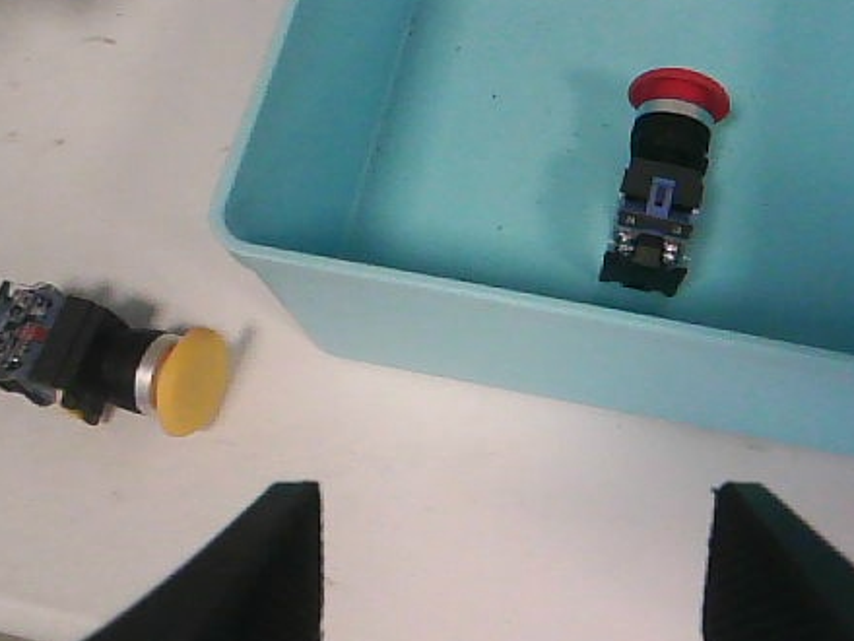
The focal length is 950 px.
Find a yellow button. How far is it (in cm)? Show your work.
Position in the image: (191, 387)
Edge pixels: (174, 433), (209, 328)
Size in the image = sqrt((209 - 174)^2 + (433 - 328)^2) = 111 px
Real size ≈ 3.9 cm
Distance = focal length * real size / size in the image = 950 * 3.9 / 111 = 33.4 cm
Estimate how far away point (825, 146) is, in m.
0.403
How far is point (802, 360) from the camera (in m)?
0.262
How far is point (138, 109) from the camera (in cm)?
40.5
